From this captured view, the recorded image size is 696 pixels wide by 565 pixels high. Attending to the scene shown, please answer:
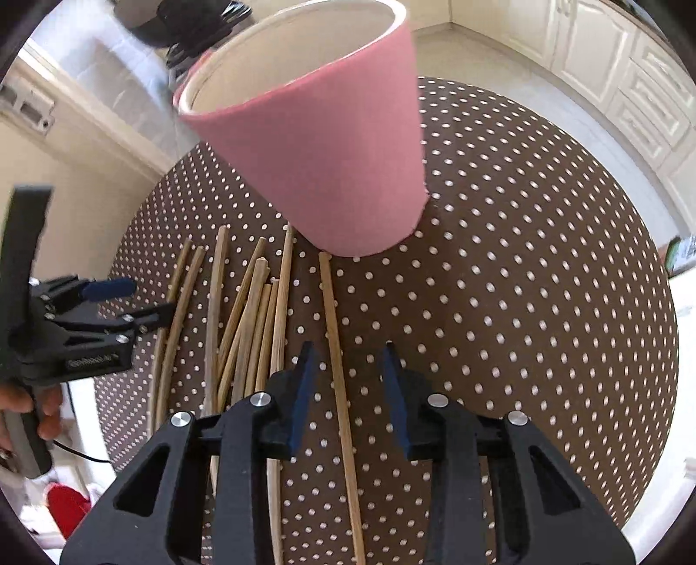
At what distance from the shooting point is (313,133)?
60mm

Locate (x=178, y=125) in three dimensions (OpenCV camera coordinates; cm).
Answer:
(-43.1, -40.0, 49.0)

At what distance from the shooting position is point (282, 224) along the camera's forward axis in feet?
0.515

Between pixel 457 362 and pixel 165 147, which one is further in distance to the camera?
pixel 165 147

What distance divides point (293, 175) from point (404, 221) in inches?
2.49

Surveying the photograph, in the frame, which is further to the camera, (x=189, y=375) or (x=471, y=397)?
(x=189, y=375)

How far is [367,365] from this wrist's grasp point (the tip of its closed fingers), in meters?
0.010

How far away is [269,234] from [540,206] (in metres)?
0.165

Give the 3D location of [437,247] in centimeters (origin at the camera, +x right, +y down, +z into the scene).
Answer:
(4.6, -1.8, 13.1)

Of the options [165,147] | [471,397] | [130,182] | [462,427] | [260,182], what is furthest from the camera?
[165,147]

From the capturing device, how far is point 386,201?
0.101m

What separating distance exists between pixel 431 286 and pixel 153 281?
20.9 centimetres

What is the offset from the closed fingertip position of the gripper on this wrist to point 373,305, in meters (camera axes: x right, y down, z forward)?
(0.012, -0.025, 0.003)

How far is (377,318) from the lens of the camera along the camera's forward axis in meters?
0.130

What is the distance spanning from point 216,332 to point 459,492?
0.149 meters

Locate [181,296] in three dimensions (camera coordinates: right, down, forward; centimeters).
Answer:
(-11.7, 1.0, 16.2)

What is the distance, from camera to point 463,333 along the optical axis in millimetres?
118

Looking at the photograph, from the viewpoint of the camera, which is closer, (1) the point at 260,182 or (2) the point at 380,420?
(1) the point at 260,182

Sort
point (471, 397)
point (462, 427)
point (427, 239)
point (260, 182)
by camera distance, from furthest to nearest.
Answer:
point (427, 239) → point (471, 397) → point (260, 182) → point (462, 427)

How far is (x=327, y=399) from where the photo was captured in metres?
0.125

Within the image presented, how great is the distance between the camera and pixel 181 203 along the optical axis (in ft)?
0.632

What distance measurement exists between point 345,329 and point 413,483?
89 mm

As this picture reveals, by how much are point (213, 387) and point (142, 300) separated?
11.6cm

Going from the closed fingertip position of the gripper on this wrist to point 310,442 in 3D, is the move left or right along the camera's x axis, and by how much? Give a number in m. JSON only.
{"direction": "left", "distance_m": 0.020}

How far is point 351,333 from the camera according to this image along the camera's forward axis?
0.431ft

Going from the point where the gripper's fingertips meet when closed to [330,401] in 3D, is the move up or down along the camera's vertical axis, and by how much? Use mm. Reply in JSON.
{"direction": "down", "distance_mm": 23}

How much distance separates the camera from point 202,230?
0.574ft
